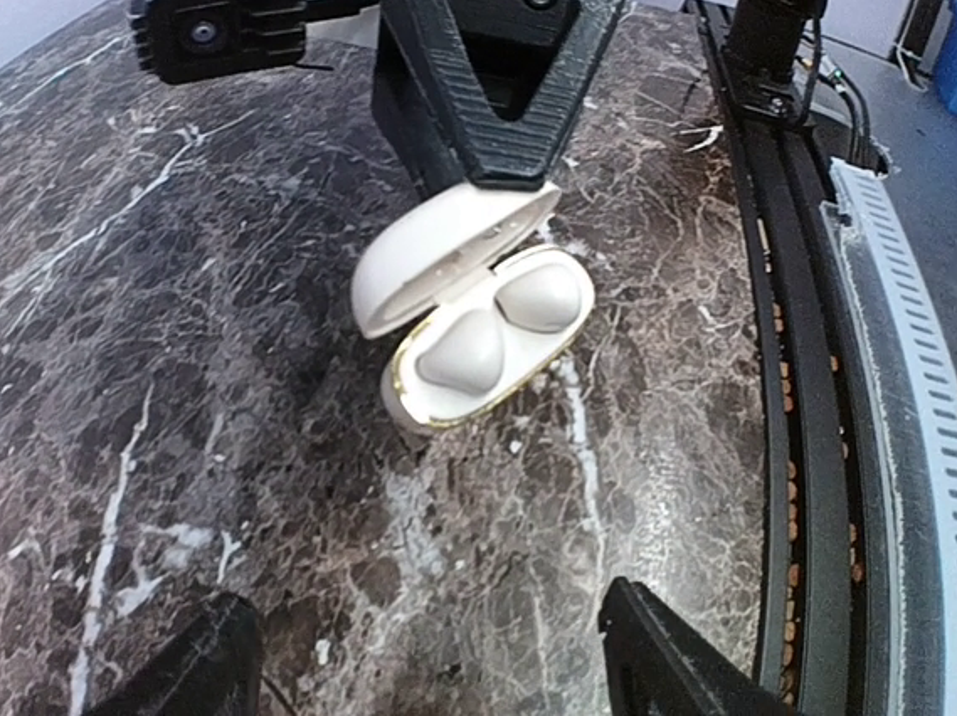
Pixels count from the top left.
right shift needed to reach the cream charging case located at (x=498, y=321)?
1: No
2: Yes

2

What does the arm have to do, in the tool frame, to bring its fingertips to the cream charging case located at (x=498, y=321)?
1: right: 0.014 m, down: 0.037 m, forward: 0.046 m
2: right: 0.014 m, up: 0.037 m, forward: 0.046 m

2

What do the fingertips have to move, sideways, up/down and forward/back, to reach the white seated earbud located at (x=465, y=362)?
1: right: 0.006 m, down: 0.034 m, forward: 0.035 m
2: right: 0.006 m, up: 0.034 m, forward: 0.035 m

2

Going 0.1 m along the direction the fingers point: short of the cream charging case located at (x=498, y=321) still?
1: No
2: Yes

1

